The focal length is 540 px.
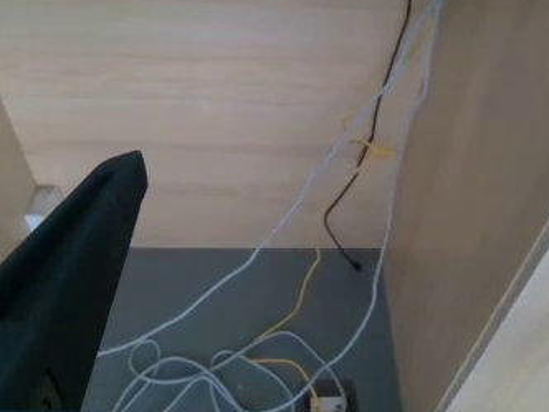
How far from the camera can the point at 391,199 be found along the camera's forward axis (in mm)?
1171

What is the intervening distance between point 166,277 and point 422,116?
0.66m

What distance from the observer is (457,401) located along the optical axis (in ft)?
2.62

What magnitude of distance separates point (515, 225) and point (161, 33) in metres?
0.62

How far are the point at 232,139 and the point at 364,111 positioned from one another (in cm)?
25.6

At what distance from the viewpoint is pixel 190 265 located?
1.28 metres

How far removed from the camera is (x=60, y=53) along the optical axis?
0.95 metres

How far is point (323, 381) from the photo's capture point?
1112mm

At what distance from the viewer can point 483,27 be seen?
68.3cm

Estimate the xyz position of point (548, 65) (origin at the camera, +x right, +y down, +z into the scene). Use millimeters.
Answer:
(268, -136, 527)

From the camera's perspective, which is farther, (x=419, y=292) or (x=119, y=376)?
(x=119, y=376)

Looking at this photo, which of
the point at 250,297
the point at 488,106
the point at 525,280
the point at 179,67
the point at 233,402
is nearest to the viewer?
the point at 525,280

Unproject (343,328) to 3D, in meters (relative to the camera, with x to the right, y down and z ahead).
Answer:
(0.148, 0.261, 1.180)

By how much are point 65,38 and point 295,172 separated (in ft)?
1.56

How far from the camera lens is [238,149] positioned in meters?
1.09

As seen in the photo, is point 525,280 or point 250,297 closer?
point 525,280

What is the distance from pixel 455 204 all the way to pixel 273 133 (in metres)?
0.40

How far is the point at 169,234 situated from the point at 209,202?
0.14m

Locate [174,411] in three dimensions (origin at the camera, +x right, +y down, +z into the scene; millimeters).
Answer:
(-185, 390, 1088)

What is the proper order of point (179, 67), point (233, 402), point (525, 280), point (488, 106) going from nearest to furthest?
point (525, 280) → point (488, 106) → point (179, 67) → point (233, 402)

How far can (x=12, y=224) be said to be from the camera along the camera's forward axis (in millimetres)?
1052

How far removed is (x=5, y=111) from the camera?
102.5 cm

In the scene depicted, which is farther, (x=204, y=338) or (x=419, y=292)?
(x=204, y=338)
